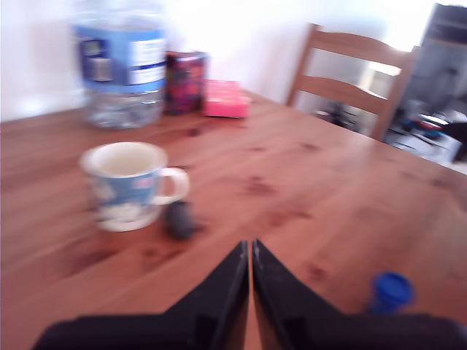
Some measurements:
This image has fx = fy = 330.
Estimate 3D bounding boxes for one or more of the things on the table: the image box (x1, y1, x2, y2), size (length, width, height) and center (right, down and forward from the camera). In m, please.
- small black object: [164, 201, 197, 239], [0.040, 0.030, 0.027], [-0.064, 0.054, 0.389] m

